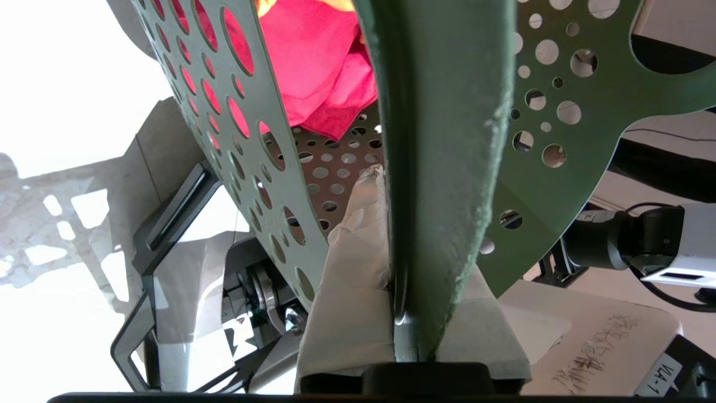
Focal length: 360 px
1. Relative to the camera, is pixel (x=41, y=192) nearer than pixel (x=102, y=276)?
Yes.
2. Estimate the camera's range to pixel (x=178, y=232). Report lengths in centimeters.
The camera depth at pixel (x=178, y=232) is 42.4 cm.
3. distance camera pixel (x=90, y=240)
Report lengths in centimeters.
The camera is separated from pixel (x=90, y=240) by 59.5 cm.
4. How far away does pixel (x=29, y=79) sit from the point where this was shot, in centimeters?
Seen from the camera, pixel (x=29, y=79) lies at a depth of 46.9 cm.
